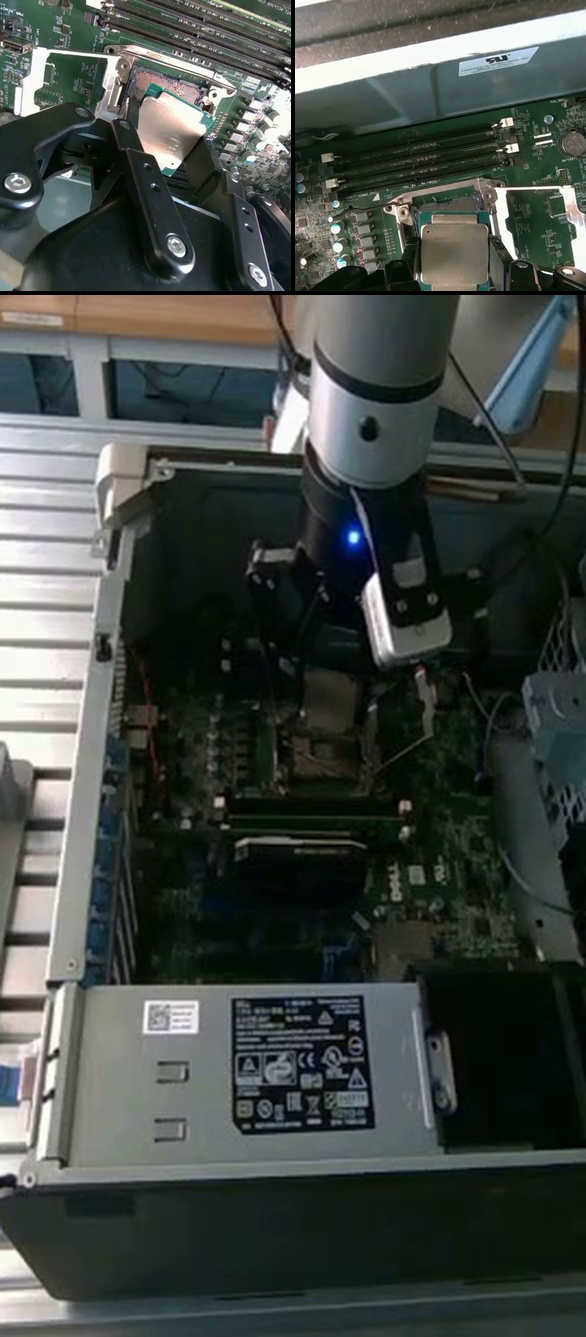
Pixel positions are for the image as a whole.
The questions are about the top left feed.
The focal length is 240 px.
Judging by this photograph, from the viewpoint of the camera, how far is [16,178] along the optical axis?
0.206ft

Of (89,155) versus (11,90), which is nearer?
(89,155)

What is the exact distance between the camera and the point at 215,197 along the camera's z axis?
112 millimetres

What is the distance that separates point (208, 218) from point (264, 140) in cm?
14.4

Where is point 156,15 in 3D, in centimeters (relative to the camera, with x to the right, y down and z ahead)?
(0.7, -8.5, 15.4)

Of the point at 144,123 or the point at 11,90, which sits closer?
the point at 144,123

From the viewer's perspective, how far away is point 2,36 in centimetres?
15.6

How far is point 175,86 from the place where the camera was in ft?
0.59

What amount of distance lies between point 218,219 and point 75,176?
16.6 centimetres

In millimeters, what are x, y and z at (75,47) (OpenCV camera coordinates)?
(-49, -69, 168)

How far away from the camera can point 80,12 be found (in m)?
0.16

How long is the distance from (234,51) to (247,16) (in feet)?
0.07

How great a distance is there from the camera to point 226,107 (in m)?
0.19

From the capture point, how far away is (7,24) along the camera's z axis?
0.15 m

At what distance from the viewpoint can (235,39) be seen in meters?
0.16

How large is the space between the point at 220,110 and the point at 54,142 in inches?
5.68

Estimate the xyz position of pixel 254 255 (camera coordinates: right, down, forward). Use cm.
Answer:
(3.4, 3.4, 7.3)

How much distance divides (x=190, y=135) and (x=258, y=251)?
8.3 centimetres

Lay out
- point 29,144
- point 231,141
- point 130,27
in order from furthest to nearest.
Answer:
point 231,141 → point 130,27 → point 29,144

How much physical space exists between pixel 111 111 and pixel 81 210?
8.7 cm

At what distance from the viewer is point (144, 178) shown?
0.08 m

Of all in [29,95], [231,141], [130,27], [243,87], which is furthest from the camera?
[231,141]

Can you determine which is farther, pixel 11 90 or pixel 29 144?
pixel 11 90
